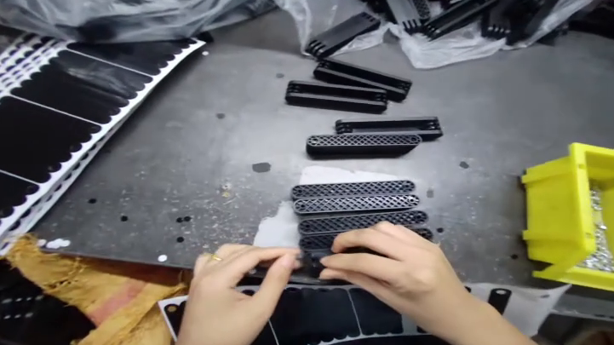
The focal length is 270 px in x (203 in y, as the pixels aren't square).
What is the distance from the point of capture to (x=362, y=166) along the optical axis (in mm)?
334

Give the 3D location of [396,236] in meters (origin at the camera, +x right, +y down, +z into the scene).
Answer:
(0.073, 0.068, 0.218)

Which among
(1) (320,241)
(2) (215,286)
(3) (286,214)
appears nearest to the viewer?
(2) (215,286)

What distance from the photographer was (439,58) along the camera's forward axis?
0.40 metres

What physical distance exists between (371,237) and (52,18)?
18.27 inches

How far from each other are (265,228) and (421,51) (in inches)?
15.70

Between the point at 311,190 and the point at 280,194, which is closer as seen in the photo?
the point at 311,190

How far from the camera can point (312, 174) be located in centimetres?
32.7

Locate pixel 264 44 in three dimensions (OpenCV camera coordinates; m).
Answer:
(-0.063, -0.251, 0.404)

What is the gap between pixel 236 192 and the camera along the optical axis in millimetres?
319

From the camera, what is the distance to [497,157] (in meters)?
0.34

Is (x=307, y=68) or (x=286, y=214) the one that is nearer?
(x=286, y=214)

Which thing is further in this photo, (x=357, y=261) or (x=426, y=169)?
(x=426, y=169)

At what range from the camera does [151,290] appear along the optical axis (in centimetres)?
35.8

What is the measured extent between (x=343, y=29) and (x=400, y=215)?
35.6 centimetres

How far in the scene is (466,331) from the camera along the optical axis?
0.648 feet

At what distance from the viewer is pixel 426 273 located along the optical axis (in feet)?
0.62

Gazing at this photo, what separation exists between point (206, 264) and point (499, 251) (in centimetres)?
31.7

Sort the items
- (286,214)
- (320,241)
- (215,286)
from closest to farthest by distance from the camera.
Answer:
(215,286), (320,241), (286,214)

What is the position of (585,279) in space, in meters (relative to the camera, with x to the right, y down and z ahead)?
(0.272, 0.137, 0.252)

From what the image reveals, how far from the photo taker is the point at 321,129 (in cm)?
34.8

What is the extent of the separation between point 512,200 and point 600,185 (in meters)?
0.11

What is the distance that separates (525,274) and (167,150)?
456 millimetres
